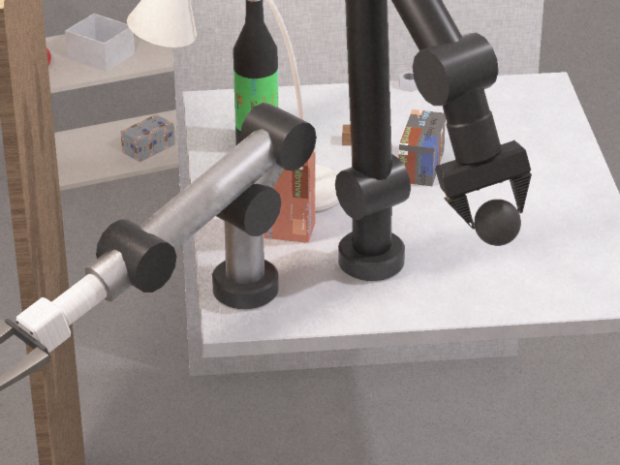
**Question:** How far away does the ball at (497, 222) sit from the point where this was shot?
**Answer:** The camera is separated from the ball at (497, 222) by 258 cm.

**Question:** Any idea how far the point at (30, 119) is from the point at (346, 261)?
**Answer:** Measured point to point, the point at (30, 119) and the point at (346, 261) are 54 cm apart.

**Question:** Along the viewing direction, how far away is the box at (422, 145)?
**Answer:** The range from the camera to the box at (422, 145) is 309 cm.

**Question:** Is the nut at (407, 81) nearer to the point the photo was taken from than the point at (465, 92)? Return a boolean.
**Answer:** false

